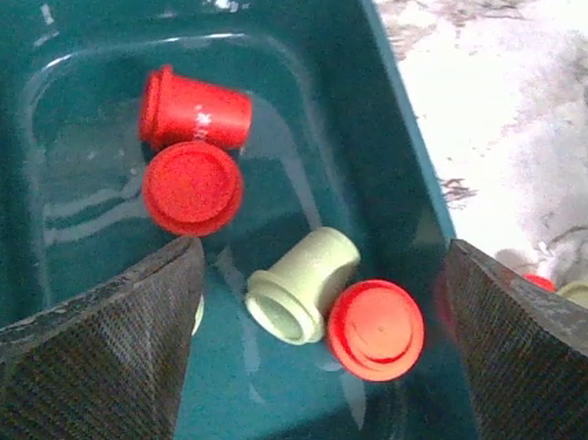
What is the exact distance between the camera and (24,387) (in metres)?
0.070

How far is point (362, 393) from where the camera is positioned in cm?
23.0

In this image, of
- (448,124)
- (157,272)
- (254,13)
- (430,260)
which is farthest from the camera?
(448,124)

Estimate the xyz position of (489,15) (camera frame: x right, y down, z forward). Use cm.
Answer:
(11.5, -12.0, 30.1)

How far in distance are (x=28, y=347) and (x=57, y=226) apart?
16.0cm

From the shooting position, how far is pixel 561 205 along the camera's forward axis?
277 mm

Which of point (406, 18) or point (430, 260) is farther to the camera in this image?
point (406, 18)

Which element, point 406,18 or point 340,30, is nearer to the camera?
point 340,30

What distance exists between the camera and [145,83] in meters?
0.248

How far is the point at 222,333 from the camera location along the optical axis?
0.754 feet

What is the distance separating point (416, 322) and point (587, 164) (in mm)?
160

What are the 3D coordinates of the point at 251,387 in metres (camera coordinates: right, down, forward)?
(-0.017, 0.068, 0.226)

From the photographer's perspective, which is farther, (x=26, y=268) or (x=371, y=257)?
(x=371, y=257)

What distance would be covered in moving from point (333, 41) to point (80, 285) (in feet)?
0.484

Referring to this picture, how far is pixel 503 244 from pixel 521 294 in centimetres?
17.9

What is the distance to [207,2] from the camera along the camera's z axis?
242 mm

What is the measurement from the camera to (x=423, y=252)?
0.203 m

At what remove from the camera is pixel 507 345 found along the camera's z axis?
9.8cm

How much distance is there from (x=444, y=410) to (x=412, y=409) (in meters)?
0.020

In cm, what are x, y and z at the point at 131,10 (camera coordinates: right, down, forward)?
(-7.1, -9.2, 23.5)

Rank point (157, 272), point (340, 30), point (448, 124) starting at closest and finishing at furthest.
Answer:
point (157, 272) → point (340, 30) → point (448, 124)

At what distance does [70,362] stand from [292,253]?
0.137 meters

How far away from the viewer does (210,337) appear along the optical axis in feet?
0.750
